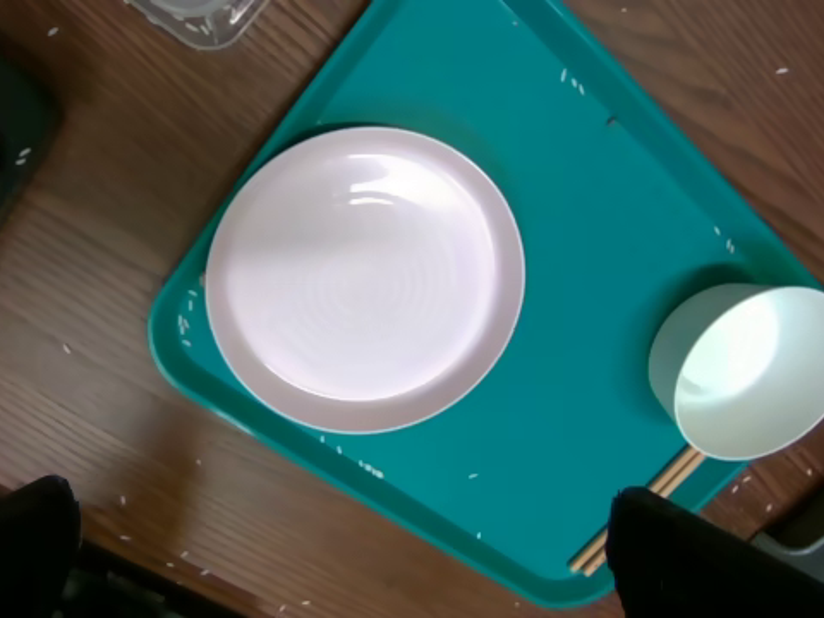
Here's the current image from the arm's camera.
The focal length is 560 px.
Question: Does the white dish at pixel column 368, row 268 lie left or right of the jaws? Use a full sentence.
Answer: The white dish at pixel column 368, row 268 is positioned to the gripper's right.

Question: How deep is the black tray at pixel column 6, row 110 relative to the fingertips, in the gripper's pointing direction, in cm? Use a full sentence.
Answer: The approach-axis offset between the TCP and the black tray at pixel column 6, row 110 is 22.8 cm.

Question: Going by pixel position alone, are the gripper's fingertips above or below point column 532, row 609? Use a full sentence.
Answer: In the picture, the gripper's fingertips are above point column 532, row 609.

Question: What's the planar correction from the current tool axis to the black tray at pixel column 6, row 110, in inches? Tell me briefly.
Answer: You'd move 6.8 in to the left and 1.6 in up.

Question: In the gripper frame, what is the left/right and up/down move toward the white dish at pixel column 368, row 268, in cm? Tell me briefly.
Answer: Shift 1.3 cm to the right and 5.3 cm down.

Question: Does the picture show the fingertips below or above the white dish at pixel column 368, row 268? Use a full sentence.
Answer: The fingertips appear below the white dish at pixel column 368, row 268 in the picture.

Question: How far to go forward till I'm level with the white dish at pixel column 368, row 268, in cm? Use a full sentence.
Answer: Measured along the approach axis, the fingertips are short of the white dish at pixel column 368, row 268 by 24.3 cm.

